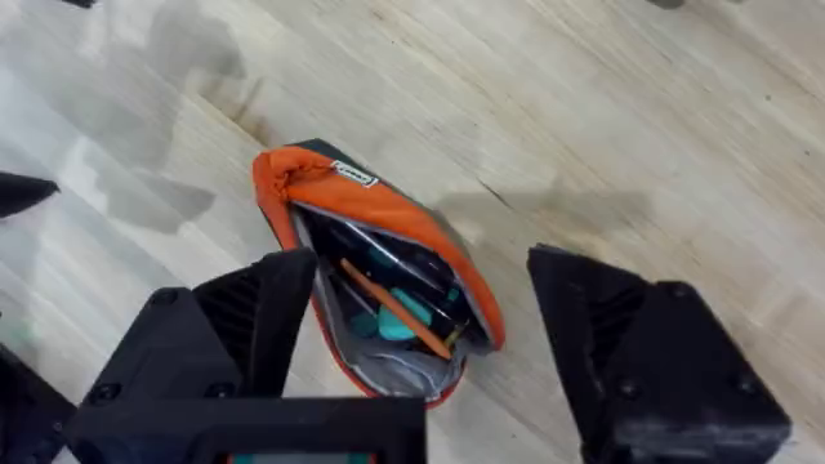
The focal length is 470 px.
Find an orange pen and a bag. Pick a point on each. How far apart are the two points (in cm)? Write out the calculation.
Orange pen: pixel (433, 342), depth ≈ 36.0 cm
Bag: pixel (407, 313), depth ≈ 36.2 cm
Offset across the image ≈ 2.9 cm
Depth offset = 36.2 - 36.0 = 0.2 cm
Total distance = √(offset across the image² + depth offset²) = √(2.9² + 0.2²) = 2.9 cm
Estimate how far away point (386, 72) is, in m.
0.393
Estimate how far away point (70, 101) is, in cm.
41.2
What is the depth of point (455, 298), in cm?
36.6
